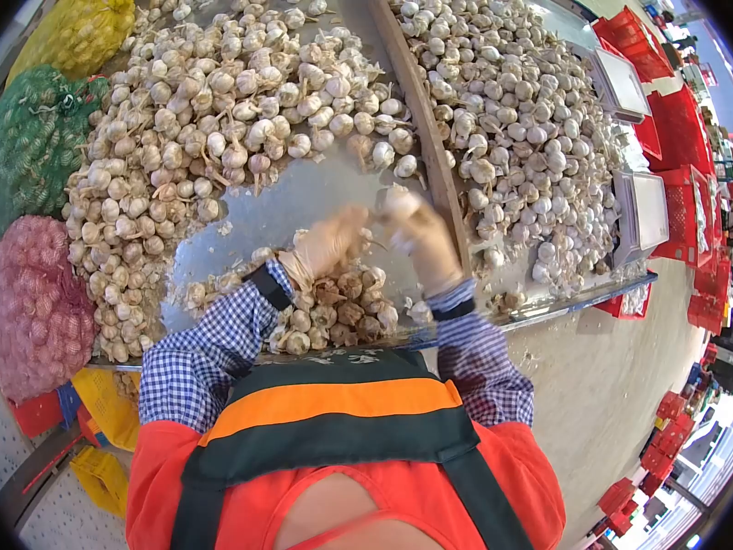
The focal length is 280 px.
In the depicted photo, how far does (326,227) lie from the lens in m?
0.37

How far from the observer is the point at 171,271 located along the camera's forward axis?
52.2 cm

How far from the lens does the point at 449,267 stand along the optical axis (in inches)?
15.36

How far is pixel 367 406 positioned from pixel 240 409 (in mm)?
115

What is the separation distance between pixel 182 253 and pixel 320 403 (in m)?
0.49

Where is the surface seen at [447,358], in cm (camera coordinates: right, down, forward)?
(12.6, 12.8, 41.2)

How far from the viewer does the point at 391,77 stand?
514mm

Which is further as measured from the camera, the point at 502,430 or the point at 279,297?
the point at 279,297

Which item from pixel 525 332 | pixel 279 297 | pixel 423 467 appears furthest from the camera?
pixel 525 332

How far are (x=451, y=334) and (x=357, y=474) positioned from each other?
0.27 meters

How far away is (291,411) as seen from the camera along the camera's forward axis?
0.706 feet

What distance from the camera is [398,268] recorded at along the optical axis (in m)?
0.58

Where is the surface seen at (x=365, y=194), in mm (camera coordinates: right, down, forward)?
(-1, -161, 549)

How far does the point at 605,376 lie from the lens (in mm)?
1857

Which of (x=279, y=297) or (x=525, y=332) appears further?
(x=525, y=332)

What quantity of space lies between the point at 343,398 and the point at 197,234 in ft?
1.58

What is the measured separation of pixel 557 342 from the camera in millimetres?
1859

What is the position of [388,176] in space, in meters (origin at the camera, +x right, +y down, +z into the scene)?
(0.045, -0.198, 0.541)

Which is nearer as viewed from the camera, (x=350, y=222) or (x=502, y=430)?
(x=502, y=430)

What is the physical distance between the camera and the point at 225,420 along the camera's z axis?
0.21 metres

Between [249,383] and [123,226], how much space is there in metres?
0.45

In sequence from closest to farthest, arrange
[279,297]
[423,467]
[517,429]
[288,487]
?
[288,487], [423,467], [517,429], [279,297]

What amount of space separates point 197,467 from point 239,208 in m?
0.48
